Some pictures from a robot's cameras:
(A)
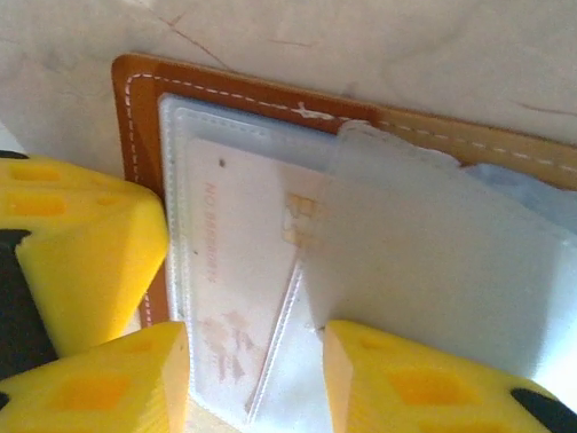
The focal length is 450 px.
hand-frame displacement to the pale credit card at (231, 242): left 0.5 centimetres; up 1.6 centimetres; forward 1.4 centimetres
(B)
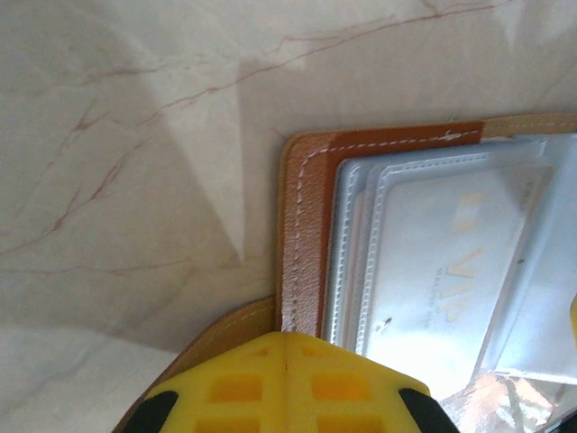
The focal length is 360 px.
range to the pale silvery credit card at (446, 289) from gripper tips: 5.1 centimetres
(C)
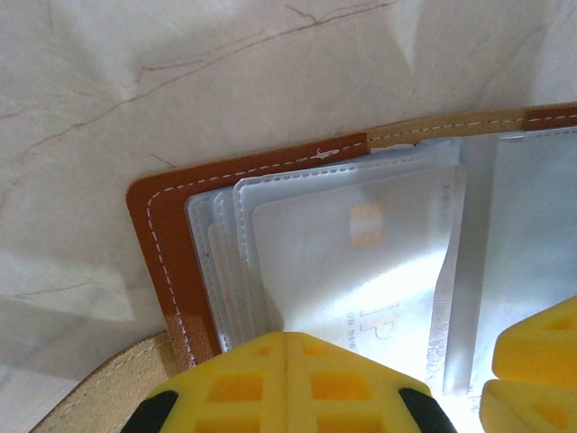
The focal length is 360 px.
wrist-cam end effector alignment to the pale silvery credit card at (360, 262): right 1.9 centimetres; up 2.3 centimetres
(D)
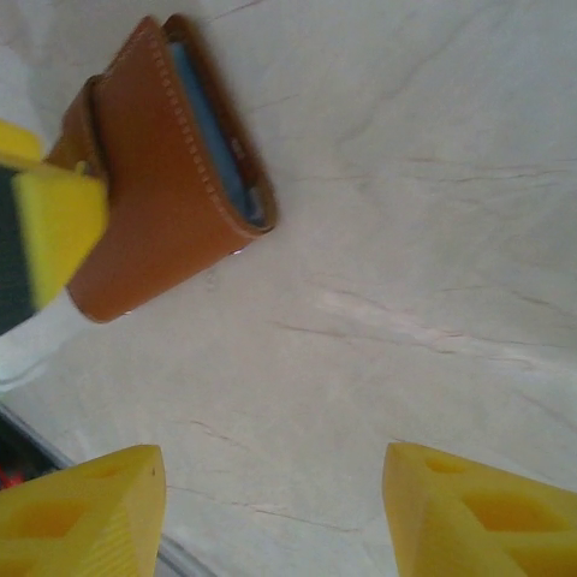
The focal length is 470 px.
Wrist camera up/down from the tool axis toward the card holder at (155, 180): up
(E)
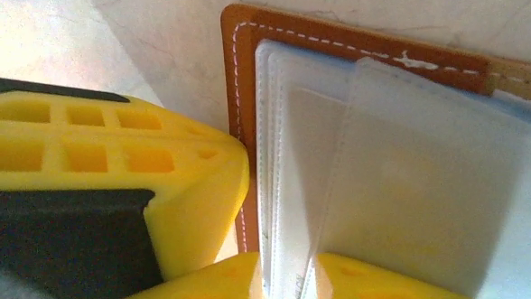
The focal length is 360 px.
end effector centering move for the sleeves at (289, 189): left 0.0 centimetres; up 1.6 centimetres
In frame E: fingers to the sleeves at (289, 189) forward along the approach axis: 1.3 centimetres
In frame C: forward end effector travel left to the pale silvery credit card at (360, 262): 0.7 centimetres
